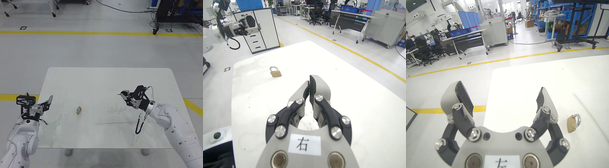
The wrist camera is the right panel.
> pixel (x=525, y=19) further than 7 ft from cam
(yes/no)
yes
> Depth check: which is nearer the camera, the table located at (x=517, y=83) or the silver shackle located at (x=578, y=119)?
silver shackle
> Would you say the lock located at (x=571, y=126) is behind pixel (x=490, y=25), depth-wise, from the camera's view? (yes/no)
no
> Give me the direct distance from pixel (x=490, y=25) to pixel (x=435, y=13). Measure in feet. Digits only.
15.0
